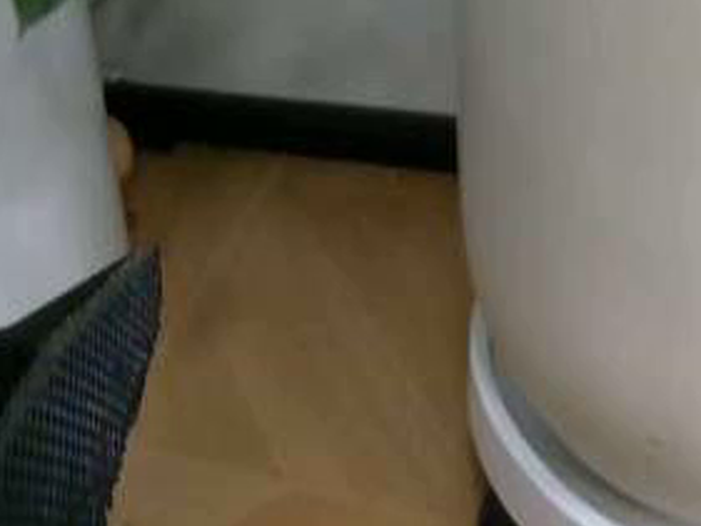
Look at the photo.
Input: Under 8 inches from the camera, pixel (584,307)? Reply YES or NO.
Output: NO
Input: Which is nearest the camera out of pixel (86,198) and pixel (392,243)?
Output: pixel (86,198)
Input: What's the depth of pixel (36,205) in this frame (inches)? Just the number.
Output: 31.2
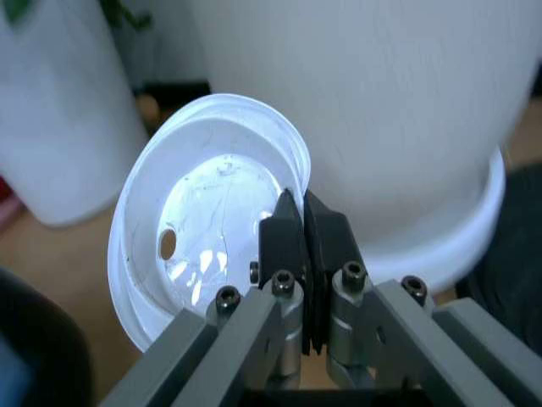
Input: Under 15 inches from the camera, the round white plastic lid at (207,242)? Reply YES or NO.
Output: YES
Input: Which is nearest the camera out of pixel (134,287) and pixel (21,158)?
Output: pixel (134,287)
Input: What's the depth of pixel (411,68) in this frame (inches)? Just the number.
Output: 9.0
